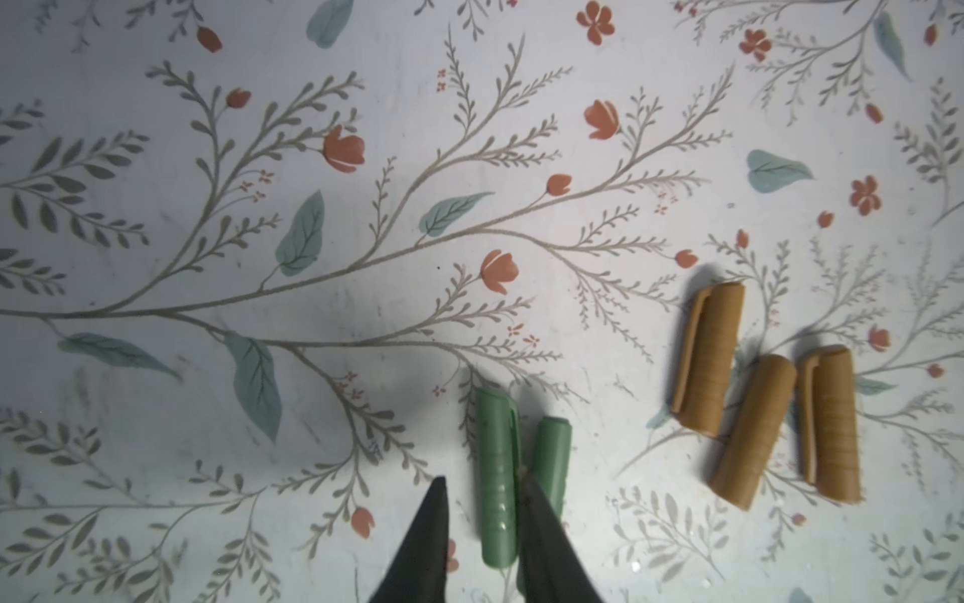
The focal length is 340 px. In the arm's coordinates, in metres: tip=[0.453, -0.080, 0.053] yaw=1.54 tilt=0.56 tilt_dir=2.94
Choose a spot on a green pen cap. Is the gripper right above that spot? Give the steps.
Green pen cap: at (497, 470)
Going straight down, the gripper lands at: (474, 457)
Error right in the image ≈ 0.008 m
Error up in the image ≈ -0.004 m
Image right, in the arm's axes = (cos(yaw), sin(yaw)) = (cos(1.54), sin(1.54)) = (0.031, 1.000)
Image up, in the arm's axes = (-sin(yaw), cos(yaw)) = (-1.000, 0.031)
Move = error right · image right + error up · image up = 0.008 · (0.031, 1.000) + (-0.004) · (-1.000, 0.031) = (0.004, 0.008) m
Target = tip + move = (0.453, -0.080) + (0.004, 0.008) = (0.457, -0.072) m
Length of the move = √(0.004² + 0.008²) = 0.009 m
Lined up (within 0.02 m)? 0.009 < 0.02, so yes
